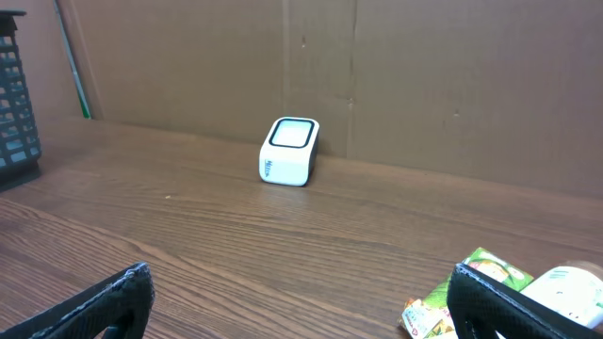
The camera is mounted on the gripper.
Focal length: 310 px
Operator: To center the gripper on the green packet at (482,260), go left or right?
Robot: right
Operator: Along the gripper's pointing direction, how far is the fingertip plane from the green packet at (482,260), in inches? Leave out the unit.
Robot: 6.7
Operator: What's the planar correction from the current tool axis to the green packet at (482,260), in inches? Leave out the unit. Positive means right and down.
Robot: (7.3, 5.5)
